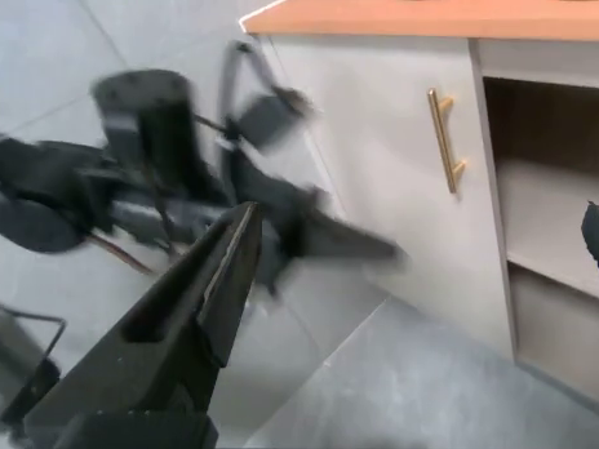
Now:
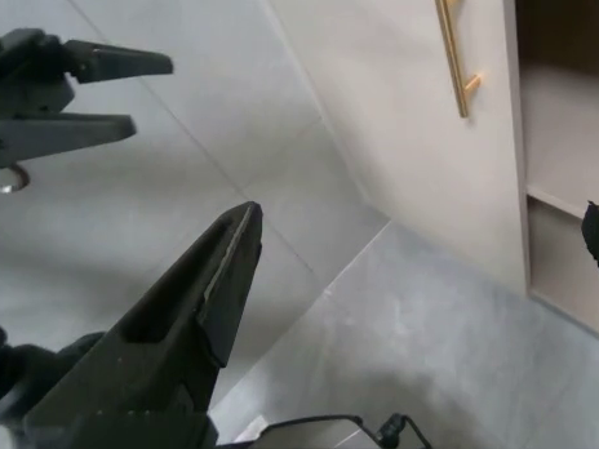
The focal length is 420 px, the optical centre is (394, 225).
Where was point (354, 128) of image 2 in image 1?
[361, 208]
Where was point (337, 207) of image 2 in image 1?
[341, 280]
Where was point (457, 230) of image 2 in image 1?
[450, 298]
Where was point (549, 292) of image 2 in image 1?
[535, 357]
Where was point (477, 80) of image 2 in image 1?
[462, 165]
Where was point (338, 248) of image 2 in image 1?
[339, 320]
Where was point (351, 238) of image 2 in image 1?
[352, 310]
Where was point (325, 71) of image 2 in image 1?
[340, 160]
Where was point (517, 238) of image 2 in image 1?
[501, 300]
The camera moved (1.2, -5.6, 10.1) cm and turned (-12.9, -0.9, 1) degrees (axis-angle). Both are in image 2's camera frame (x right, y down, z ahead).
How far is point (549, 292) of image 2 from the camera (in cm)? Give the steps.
Same point in image 1: (535, 357)
Lens distortion: small
Corrected for the turn = (535, 357) rotated by (12.9, 0.9, -1) degrees = (538, 256)
Shift in y = 256 - 292 = -36 px
Pixels from centre = 256 - 225 = 31 px
Depth = (focal length * move down - pixels from centre * move ahead) / shift = (420 * (-5.6) - 31 * 10.1) / (-36) = (-2352 - 313.1) / (-36) = -2665.1 / (-36) = 74.0 cm
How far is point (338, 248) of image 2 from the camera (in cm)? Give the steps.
Same point in image 1: (339, 320)
Lens distortion: small
Corrected for the turn = (339, 320) rotated by (12.9, 0.9, -1) degrees = (348, 225)
Shift in y = 225 - 248 = -23 px
Pixels from centre = 225 - 225 = 0 px
Depth = (focal length * move down - pixels from centre * move ahead) / shift = (420 * (-5.6) - 0 * 10.1) / (-23) = (-2352 - 0) / (-23) = -2352 / (-23) = 102.3 cm
